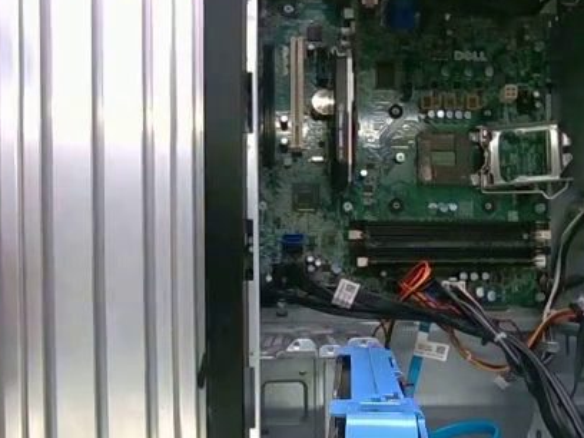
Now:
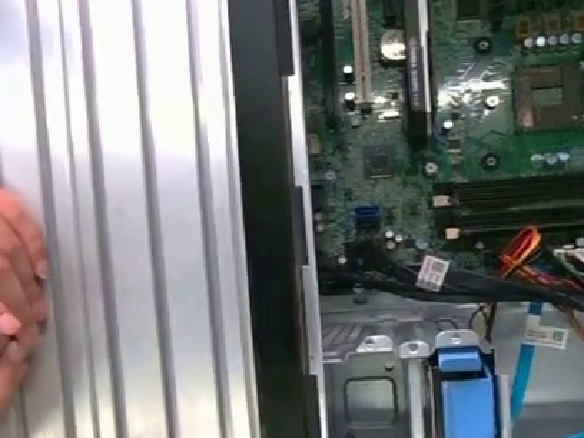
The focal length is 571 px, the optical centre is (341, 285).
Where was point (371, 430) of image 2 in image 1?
[283, 426]
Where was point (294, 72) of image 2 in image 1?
[252, 130]
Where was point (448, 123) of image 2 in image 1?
[364, 172]
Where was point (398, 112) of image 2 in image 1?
[323, 158]
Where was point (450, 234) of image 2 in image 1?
[360, 262]
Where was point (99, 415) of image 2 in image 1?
[29, 408]
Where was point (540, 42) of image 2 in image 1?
[440, 114]
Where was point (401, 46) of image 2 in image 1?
[330, 104]
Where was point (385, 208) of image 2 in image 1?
[308, 236]
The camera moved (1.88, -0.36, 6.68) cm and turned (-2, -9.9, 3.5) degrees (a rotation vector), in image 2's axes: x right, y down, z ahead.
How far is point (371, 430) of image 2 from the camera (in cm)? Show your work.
Same point in image 1: (283, 426)
Lens distortion: small
Without the rotation = (283, 426) rotated by (2, 9.9, -3.5) degrees = (390, 405)
Shift in y = 405 - 430 = -25 px
Pixels from centre = 405 - 285 = 120 px
Depth = (focal length * move down - pixels from centre * move ahead) / shift = (571 * (-0.36) - 120 * 6.68) / (-25) = (-205.56 - 801.6) / (-25) = -1007.16 / (-25) = 40.3 cm
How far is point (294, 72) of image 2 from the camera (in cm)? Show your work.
Same point in image 1: (252, 130)
Lens distortion: small
Without the rotation = (252, 130) rotated by (2, 9.9, -3.5) degrees = (341, 113)
Shift in x = 341 - 294 = 47 px
Pixels from centre = 341 - 341 = 0 px
Depth = (focal length * move right - pixels from centre * move ahead) / shift = (571 * 1.88 - 0 * 6.68) / 47 = (1073.48 - 0) / 47 = 1073.48 / 47 = 22.8 cm
